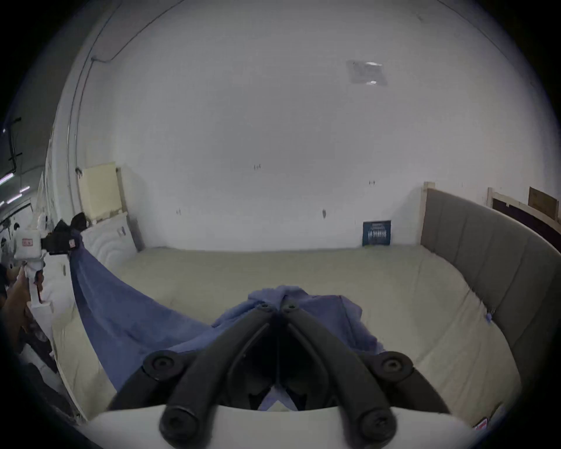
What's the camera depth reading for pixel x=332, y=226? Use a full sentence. The camera sees pixel x=332, y=226 at a depth of 35.1 inches.
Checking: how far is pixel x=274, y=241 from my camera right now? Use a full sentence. The depth of pixel x=274, y=241 is 38.4 inches.
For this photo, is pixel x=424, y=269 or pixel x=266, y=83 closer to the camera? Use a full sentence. When pixel x=424, y=269 and pixel x=266, y=83 are compared by distance to the camera, the closer is pixel x=424, y=269.
